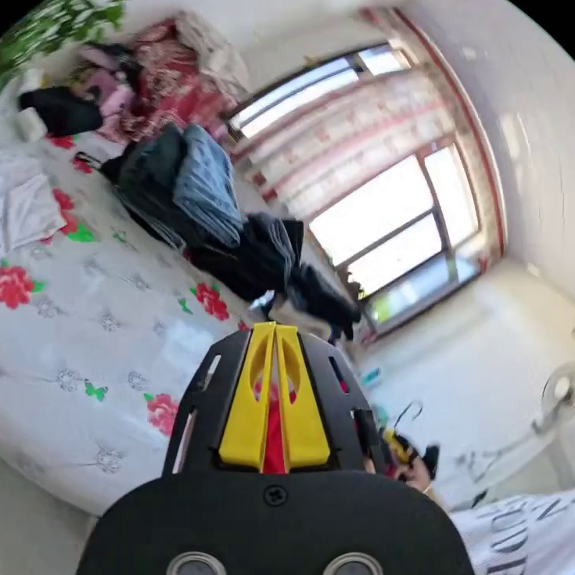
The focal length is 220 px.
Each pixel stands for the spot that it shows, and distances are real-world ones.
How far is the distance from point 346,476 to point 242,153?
2166 mm

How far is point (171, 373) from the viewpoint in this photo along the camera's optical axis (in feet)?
1.302

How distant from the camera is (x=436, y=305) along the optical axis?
227.5 cm

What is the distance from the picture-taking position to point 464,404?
58.99 inches

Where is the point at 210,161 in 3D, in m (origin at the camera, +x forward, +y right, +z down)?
(0.623, -0.238, -0.407)

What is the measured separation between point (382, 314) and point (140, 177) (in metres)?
2.848

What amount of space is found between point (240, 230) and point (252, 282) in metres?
0.224

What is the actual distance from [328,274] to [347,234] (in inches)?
21.46

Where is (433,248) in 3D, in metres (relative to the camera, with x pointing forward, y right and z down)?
(2.610, 1.962, -0.591)

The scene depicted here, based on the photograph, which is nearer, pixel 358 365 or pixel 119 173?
pixel 119 173

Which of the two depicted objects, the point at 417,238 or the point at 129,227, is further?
the point at 417,238

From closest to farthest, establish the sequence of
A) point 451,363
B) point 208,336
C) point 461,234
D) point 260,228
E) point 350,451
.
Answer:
1. point 350,451
2. point 208,336
3. point 260,228
4. point 451,363
5. point 461,234

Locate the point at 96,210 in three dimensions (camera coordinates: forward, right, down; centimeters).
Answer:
(46.1, -52.3, -24.1)

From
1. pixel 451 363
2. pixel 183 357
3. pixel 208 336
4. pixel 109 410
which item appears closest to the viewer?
pixel 109 410

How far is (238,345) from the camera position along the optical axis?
99 mm

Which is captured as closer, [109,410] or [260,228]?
[109,410]

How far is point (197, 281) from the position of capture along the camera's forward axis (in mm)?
729

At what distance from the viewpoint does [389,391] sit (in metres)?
2.143

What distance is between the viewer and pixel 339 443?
2.25 inches

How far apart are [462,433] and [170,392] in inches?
91.99

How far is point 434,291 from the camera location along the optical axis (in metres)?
2.417

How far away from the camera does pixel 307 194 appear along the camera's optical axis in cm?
201.7

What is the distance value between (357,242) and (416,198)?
93.5cm
